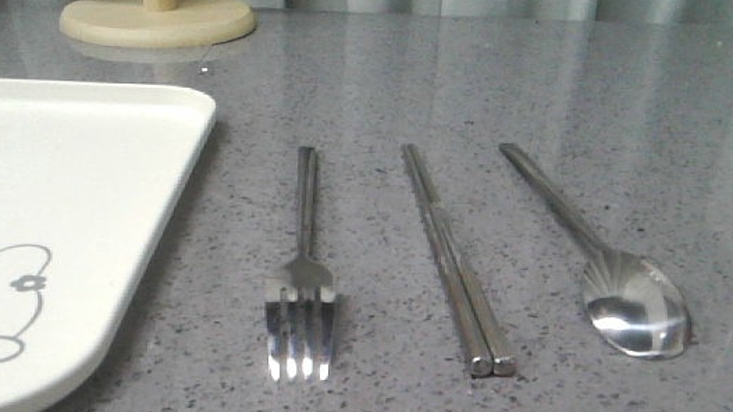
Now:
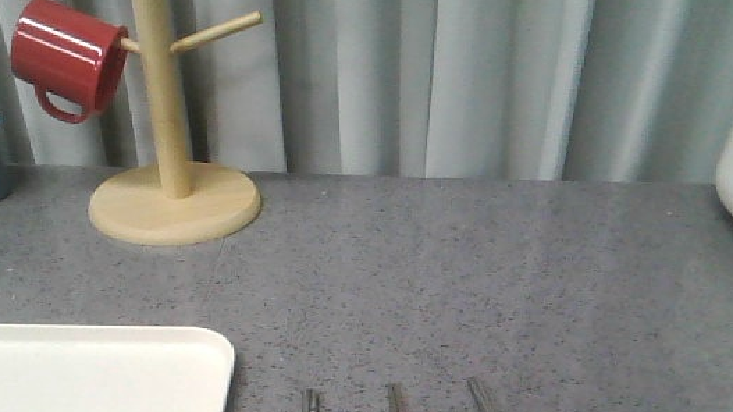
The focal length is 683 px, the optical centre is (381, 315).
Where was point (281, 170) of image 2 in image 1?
[279, 6]
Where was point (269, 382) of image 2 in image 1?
[258, 141]
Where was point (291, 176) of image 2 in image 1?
[290, 10]
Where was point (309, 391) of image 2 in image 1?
[306, 148]
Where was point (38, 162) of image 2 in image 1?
out of view
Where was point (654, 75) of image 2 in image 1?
out of view
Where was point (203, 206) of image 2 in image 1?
[189, 17]
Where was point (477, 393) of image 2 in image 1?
[512, 154]
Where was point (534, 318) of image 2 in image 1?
[575, 106]
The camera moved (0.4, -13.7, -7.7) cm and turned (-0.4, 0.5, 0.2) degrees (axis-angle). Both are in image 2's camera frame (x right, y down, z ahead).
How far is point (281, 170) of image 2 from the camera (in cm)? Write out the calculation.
In image 1: (279, 6)
Lens distortion: small
Corrected for the turn = (279, 6) rotated by (0.4, -0.5, -0.2) degrees = (271, 0)
Parallax in y = 0 - 170 = -170 px
Pixels from centre = 0 - 315 = -315 px
Depth = (focal length * move down - pixels from centre * move ahead) / parallax = (683 * (-13.7) - (-315) * (-7.7)) / (-170) = (-9357.1 - 2425.5) / (-170) = -11782.6 / (-170) = 69.3 cm
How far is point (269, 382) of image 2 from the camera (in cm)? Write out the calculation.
In image 1: (258, 141)
Lens distortion: small
Corrected for the turn = (258, 141) rotated by (0.4, -0.5, -0.2) degrees = (251, 136)
Parallax in y = 136 - 382 = -246 px
Pixels from centre = 136 - 315 = -179 px
Depth = (focal length * move down - pixels from centre * move ahead) / parallax = (683 * (-13.7) - (-179) * (-7.7)) / (-246) = (-9357.1 - 1378.3) / (-246) = -10735.4 / (-246) = 43.6 cm
